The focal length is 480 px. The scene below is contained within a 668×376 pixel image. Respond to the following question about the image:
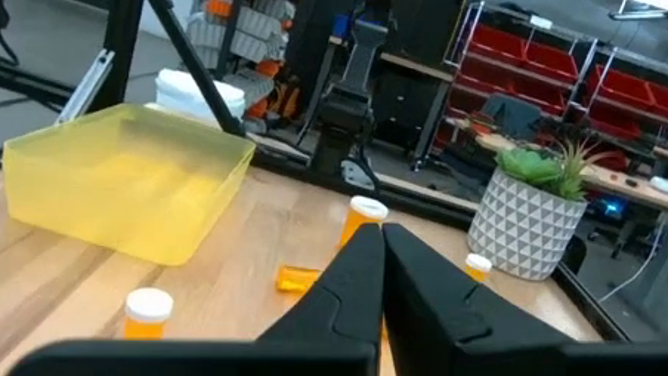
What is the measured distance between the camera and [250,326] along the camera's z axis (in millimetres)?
396

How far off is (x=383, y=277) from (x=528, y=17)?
16.567ft

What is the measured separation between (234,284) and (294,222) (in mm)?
177

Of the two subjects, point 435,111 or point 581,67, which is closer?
point 435,111

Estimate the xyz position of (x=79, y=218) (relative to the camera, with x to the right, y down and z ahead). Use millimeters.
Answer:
(-223, 26, 419)

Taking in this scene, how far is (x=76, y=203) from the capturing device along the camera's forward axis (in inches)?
16.27

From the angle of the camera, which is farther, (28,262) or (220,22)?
(220,22)

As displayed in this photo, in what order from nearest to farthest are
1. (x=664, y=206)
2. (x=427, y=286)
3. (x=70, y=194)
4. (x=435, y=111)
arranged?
(x=427, y=286), (x=70, y=194), (x=664, y=206), (x=435, y=111)

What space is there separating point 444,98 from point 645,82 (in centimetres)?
183.5

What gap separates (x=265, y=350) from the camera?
3.6 centimetres

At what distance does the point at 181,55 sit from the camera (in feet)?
2.32

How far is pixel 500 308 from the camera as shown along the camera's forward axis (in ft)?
0.22

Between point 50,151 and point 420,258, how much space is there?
19.28 inches

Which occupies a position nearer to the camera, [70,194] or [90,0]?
[70,194]

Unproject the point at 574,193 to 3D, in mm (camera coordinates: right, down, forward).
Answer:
(323, 7, 645)

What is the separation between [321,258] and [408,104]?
3595 mm

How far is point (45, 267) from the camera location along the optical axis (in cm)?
38.1

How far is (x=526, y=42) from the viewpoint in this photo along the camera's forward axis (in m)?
4.26

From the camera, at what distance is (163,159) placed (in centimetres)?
64.7

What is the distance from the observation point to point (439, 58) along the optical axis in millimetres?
4104

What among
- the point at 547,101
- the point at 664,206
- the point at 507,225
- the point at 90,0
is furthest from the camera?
the point at 90,0

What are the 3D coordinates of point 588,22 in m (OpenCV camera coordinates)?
(2.558, -1.653, 4.698)

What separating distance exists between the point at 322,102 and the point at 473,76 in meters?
3.94
